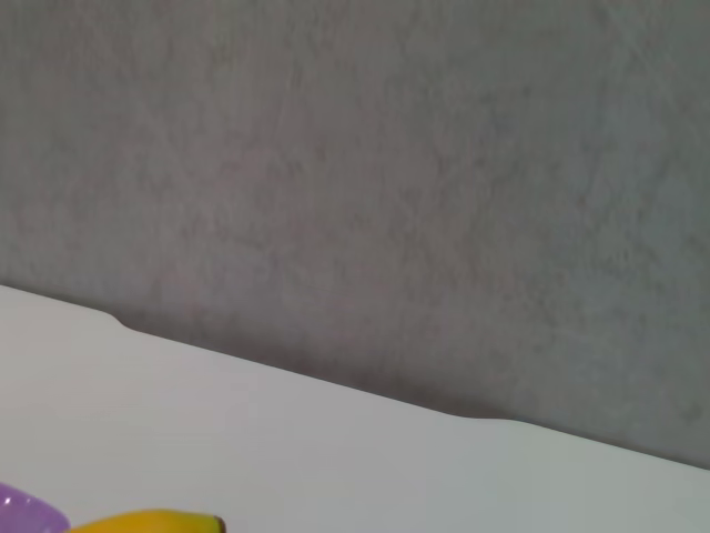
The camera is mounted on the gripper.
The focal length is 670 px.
sensor-to-spot at pixel (643, 208) distance: 501 mm
the spot at pixel (548, 369)–the spot at pixel (225, 274) distance: 307 mm
estimated 3D distance, the spot at pixel (233, 195) to the spot at pixel (533, 27): 294 mm
depth reading for the spot at pixel (225, 274): 642 mm
3D dist the spot at pixel (220, 255) to the spot at pixel (643, 208): 372 mm
camera distance difference the spot at pixel (220, 255) vs the spot at pixel (533, 27): 138 mm
range to the spot at pixel (548, 369): 555 mm
